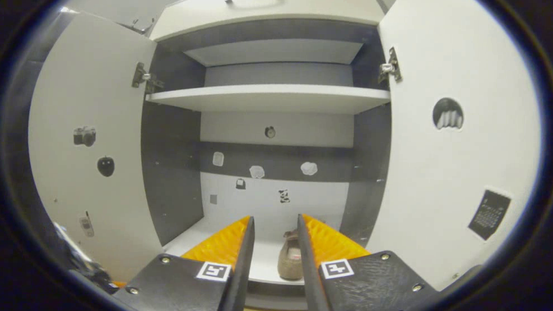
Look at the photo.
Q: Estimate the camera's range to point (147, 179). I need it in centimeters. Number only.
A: 32.8
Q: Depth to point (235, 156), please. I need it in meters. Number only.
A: 0.565
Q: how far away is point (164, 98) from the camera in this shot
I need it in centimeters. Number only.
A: 29.6
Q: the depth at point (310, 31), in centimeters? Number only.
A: 26.1
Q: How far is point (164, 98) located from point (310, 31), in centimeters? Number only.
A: 32.6
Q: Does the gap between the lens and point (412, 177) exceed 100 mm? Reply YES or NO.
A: YES.
